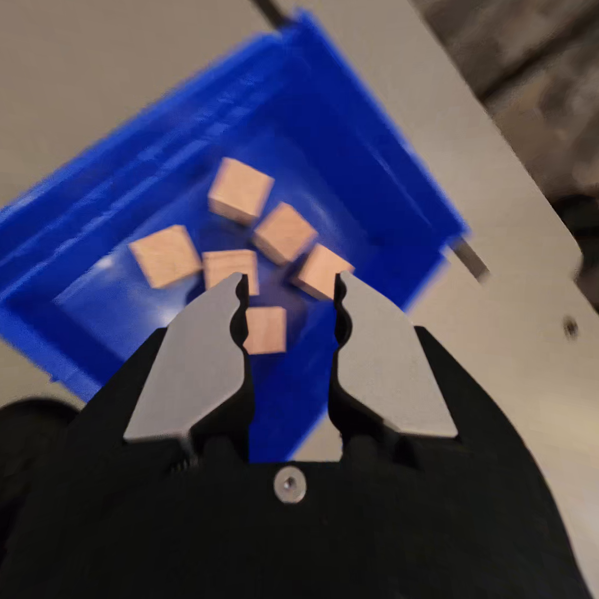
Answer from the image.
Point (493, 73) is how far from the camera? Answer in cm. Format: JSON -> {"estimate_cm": 135.3}
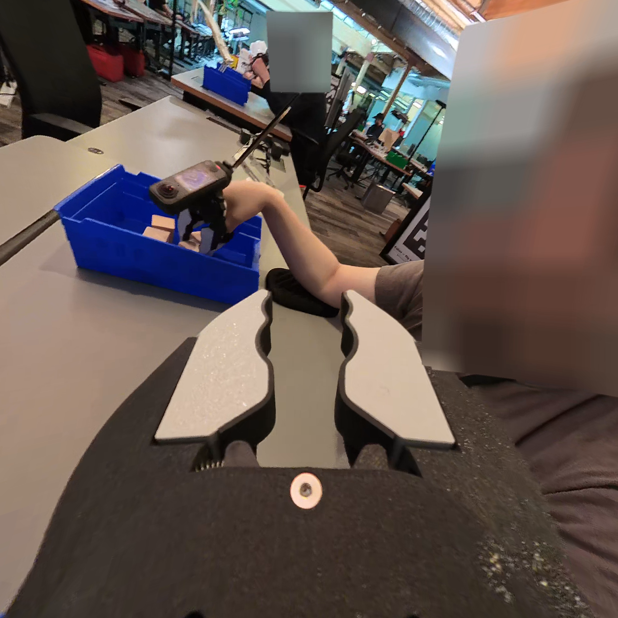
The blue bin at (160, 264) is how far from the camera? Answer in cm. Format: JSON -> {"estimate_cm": 41.5}
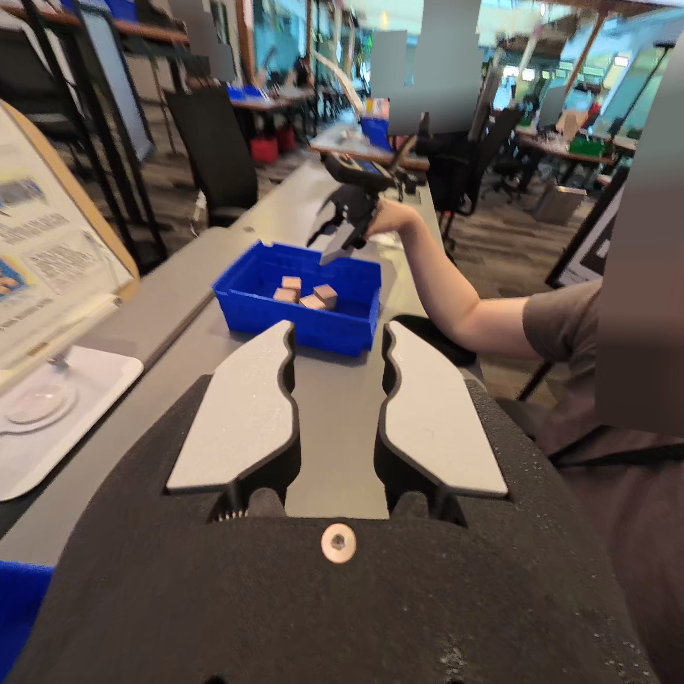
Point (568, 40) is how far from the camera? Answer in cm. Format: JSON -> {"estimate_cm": 474.3}
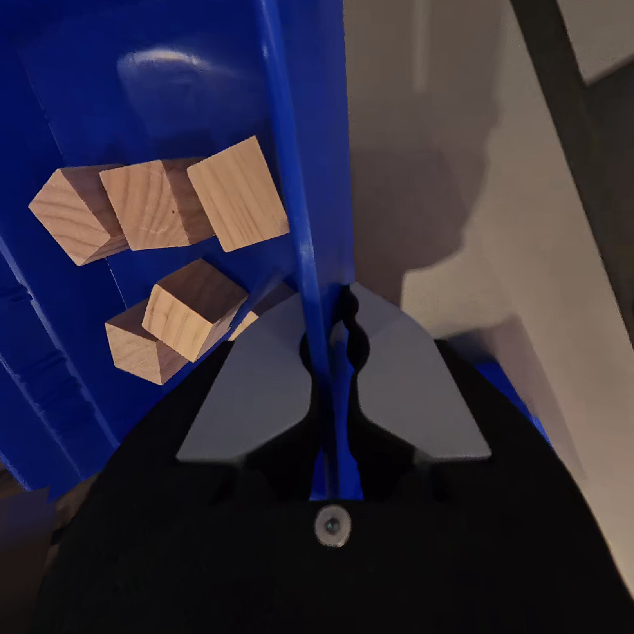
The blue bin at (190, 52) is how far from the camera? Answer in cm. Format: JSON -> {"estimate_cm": 14.8}
